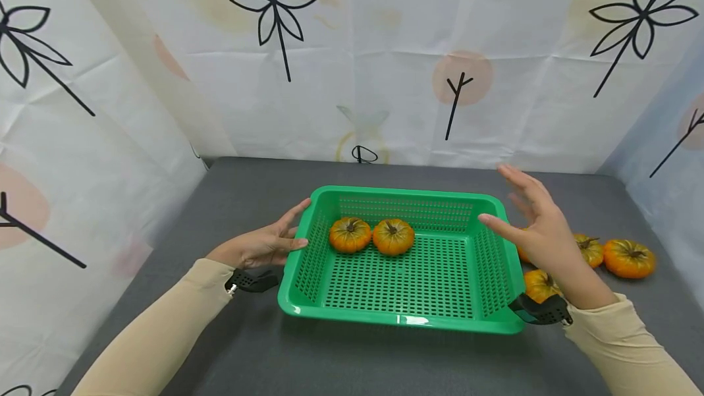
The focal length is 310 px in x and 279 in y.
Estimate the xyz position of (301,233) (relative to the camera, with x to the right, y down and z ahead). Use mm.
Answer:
(-82, 66, 517)

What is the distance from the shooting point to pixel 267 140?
2.449 ft

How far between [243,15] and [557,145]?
670mm

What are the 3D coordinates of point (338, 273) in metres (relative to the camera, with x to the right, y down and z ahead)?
(-0.024, 0.154, 0.568)

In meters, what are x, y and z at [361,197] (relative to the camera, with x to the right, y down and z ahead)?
(0.019, -0.001, 0.607)

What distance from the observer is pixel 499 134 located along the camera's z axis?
0.66 metres

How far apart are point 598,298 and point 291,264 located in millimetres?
387

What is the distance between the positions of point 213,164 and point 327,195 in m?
0.41

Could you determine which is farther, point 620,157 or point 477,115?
point 620,157

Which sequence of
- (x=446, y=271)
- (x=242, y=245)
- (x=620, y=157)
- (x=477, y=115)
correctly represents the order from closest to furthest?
(x=242, y=245) → (x=446, y=271) → (x=477, y=115) → (x=620, y=157)

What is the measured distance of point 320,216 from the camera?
571 mm

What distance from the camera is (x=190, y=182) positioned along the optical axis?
0.77 meters

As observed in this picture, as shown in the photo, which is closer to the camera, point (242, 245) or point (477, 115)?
point (242, 245)

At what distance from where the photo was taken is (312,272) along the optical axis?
0.52m

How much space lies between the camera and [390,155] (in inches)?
29.57

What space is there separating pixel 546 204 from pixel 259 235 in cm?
38.4

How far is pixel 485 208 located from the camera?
541 mm

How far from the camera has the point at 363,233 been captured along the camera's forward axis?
1.880 ft

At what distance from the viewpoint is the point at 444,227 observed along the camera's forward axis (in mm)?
604

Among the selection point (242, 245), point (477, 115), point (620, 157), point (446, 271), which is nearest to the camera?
point (242, 245)

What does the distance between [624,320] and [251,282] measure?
1.428ft

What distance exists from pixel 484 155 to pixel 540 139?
12.1 centimetres

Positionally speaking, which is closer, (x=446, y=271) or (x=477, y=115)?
(x=446, y=271)
